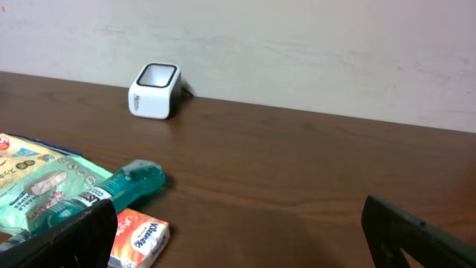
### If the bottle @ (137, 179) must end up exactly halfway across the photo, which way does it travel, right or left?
Right.

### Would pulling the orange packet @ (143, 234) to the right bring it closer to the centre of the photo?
Yes.

